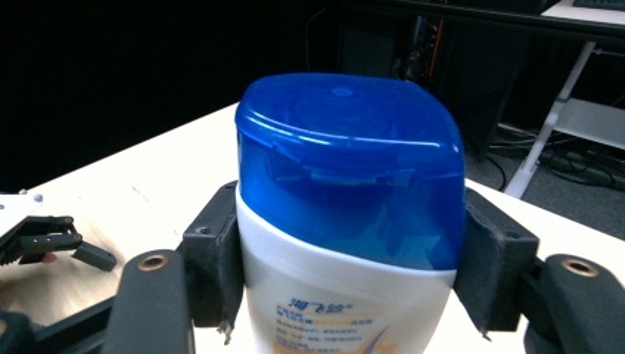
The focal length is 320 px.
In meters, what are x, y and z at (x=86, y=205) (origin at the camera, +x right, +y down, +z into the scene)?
(-0.314, 0.040, 0.443)

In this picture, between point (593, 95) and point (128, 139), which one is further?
point (593, 95)

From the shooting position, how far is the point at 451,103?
1694mm

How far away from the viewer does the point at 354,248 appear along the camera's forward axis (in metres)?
0.06

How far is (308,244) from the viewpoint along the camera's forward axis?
0.07 meters

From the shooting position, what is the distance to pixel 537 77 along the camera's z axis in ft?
5.66

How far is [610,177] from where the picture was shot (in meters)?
1.57

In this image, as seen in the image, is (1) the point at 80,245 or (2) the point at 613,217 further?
(2) the point at 613,217

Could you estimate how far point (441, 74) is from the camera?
1772 mm

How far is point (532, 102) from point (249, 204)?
220.1cm

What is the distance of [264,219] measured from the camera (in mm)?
68

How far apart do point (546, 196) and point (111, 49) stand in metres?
1.77

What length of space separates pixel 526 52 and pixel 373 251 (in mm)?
1420

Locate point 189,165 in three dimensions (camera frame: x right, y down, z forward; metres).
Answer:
(-0.196, -0.017, 0.513)

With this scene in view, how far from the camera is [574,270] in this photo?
0.06 meters

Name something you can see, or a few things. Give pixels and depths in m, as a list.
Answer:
- bottle [347, 221]: 0.062 m

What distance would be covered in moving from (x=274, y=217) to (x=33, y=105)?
3.086ft

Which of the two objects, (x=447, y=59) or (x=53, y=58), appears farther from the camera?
(x=447, y=59)
